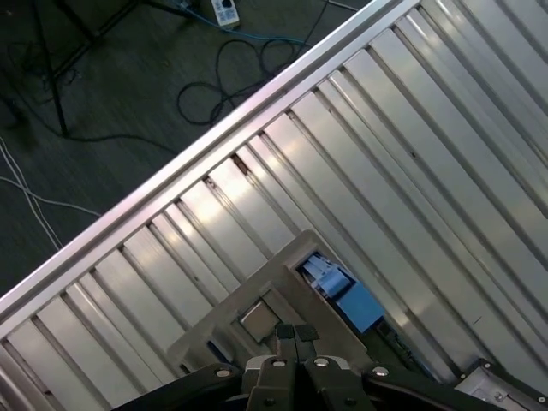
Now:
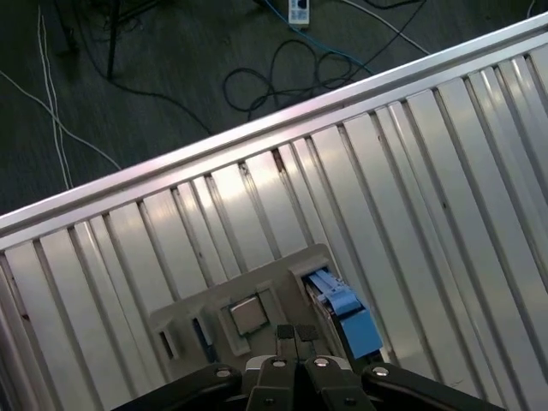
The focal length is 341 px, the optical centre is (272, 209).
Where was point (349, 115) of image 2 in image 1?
[294, 98]
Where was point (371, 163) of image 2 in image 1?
[330, 137]
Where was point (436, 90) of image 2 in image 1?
[369, 48]
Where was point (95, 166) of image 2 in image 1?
[80, 224]
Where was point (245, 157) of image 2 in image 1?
[207, 171]
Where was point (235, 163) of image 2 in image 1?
[200, 180]
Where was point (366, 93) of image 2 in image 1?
[304, 72]
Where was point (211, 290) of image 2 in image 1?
[217, 309]
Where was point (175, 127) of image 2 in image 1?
[144, 161]
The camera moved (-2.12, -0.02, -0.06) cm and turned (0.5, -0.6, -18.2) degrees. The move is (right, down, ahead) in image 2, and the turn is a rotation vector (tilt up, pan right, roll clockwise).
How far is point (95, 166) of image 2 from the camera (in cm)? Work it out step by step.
Same point in image 1: (80, 224)
Lens distortion: small
Corrected for the turn = (80, 224) rotated by (-0.5, 0.6, 18.2) degrees = (89, 167)
Disparity in x = 89 - 95 = -6 px, too small to triangulate
Depth by eye ≈ 119.7 cm
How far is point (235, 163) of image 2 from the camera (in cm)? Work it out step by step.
Same point in image 1: (200, 180)
Lens distortion: small
Corrected for the turn = (200, 180) rotated by (-0.5, 0.6, 18.2) degrees = (216, 163)
Disparity in x = 216 - 235 = -19 px
Pixels from centre = 216 - 272 = -56 px
Depth = (focal length × move right - pixels from centre × move ahead) / disparity = (341 × (-2.12) - (-56) × (-0.06)) / (-19) = (-722.92 - 3.36) / (-19) = -726.28 / (-19) = 38.2 cm
